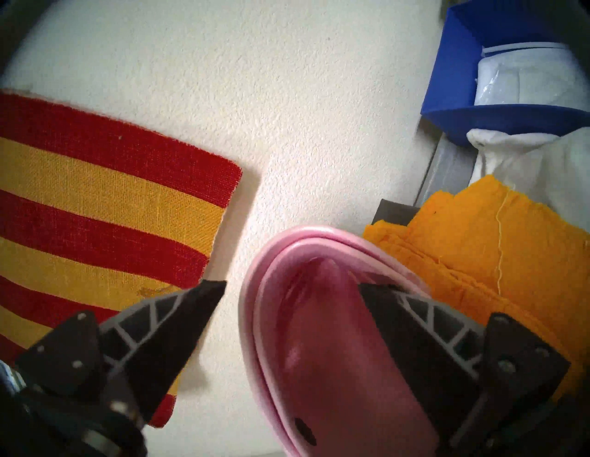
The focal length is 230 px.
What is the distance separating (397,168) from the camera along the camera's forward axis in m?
0.307

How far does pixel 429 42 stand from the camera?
26.7cm

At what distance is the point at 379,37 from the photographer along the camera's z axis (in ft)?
0.791

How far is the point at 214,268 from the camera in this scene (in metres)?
0.251

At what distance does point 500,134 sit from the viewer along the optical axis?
0.576 feet

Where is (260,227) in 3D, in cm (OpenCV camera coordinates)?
(-3.8, 0.0, 25.8)

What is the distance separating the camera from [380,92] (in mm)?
264

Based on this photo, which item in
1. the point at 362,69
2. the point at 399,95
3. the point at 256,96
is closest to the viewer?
the point at 256,96

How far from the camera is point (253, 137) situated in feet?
0.744

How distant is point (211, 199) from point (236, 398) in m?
0.322

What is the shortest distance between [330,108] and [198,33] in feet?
0.509

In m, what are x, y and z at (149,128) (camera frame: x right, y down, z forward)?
(-0.132, -0.091, 0.188)

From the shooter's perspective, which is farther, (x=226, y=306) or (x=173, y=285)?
(x=226, y=306)

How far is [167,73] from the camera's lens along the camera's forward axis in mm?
180

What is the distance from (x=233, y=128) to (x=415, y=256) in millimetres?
198

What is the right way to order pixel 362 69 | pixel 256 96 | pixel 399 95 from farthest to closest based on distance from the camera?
pixel 399 95 → pixel 362 69 → pixel 256 96

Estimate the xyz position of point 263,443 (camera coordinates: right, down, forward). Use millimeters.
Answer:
(-63, 454, 397)

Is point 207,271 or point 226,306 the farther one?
point 226,306

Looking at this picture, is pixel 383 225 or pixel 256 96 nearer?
pixel 383 225

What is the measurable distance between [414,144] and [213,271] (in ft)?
1.048

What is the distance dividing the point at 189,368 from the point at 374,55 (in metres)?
0.468

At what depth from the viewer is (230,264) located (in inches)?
10.12

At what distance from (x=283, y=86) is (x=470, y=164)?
0.244 meters
